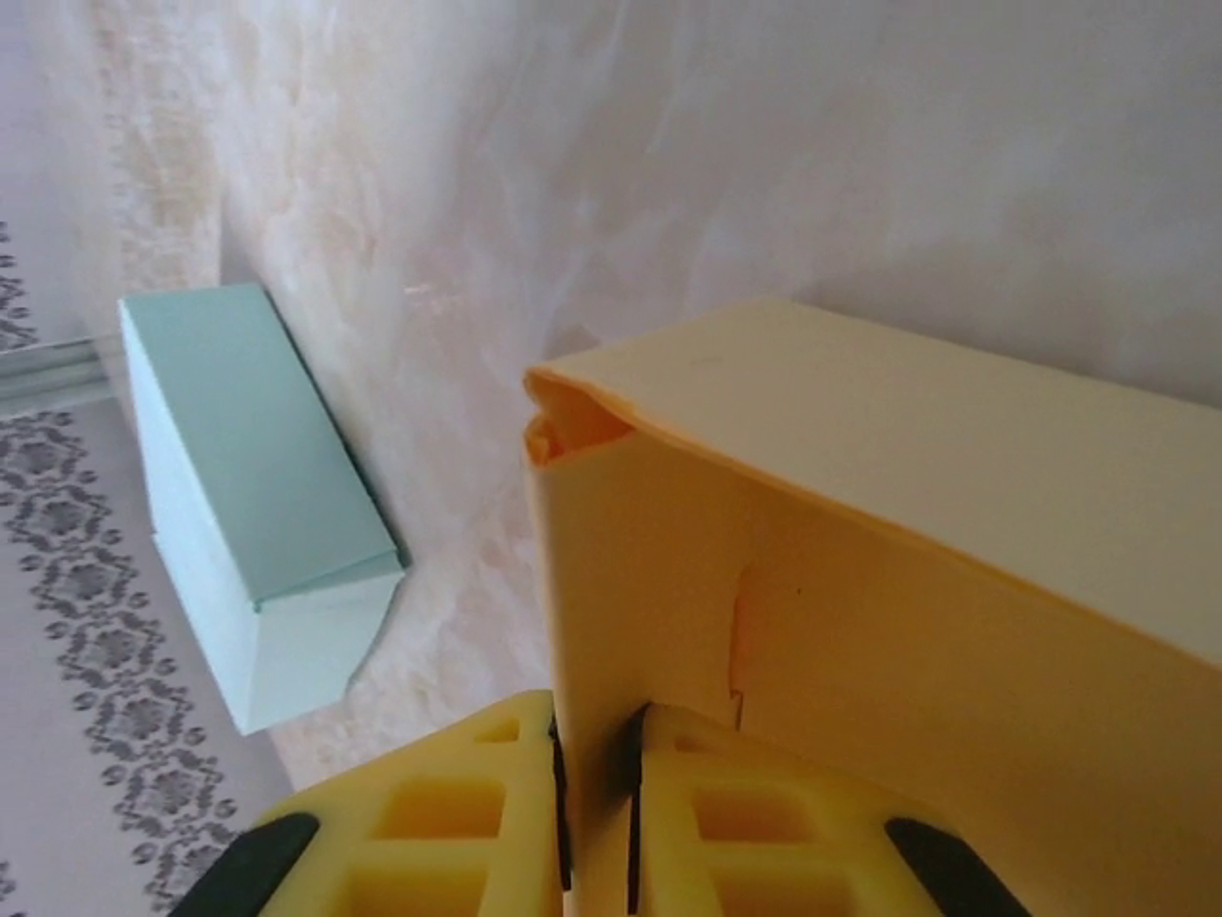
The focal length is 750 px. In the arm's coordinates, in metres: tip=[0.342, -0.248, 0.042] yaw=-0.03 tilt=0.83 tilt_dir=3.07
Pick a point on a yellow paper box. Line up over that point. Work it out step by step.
Yellow paper box: pixel (898, 574)
Where the gripper would land: (708, 669)
Error right in the image ≈ 0.021 m
Error up in the image ≈ 0.024 m
Image right, in the arm's axes = (cos(yaw), sin(yaw)) = (cos(-0.03), sin(-0.03)) = (1.000, -0.030)
Image up, in the arm's axes = (-sin(yaw), cos(yaw)) = (0.030, 1.000)
Move = error right * image right + error up * image up = 0.021 * (1.000, -0.030) + 0.024 * (0.030, 1.000) = (0.022, 0.023) m
Goal = tip + move = (0.342, -0.248) + (0.022, 0.023) = (0.364, -0.225) m
Length of the move = sqrt(0.022^2 + 0.023^2) = 0.032 m
Lined up before the move (within 0.02 m)? 0.032 >= 0.02, so no
